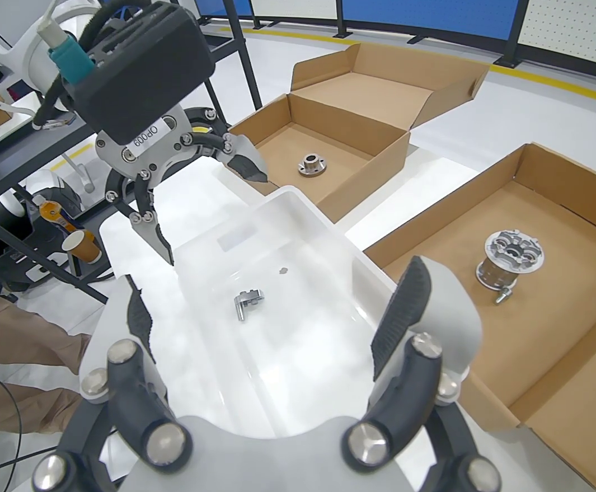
- Does the camera see the spot at 450,243 at a greater distance than the spot at 525,111? Yes or no?
= No.
- What's the range from the camera to the spot at 482,226, in centimeters? Digits only.
= 39.3
- Does the spot at 147,64 lie farther from the camera than the spot at 208,342? Yes or no?
= No.
- Tell me the distance from the camera to the spot at 571,347. Measure in centimeters. Digits only.
= 28.7
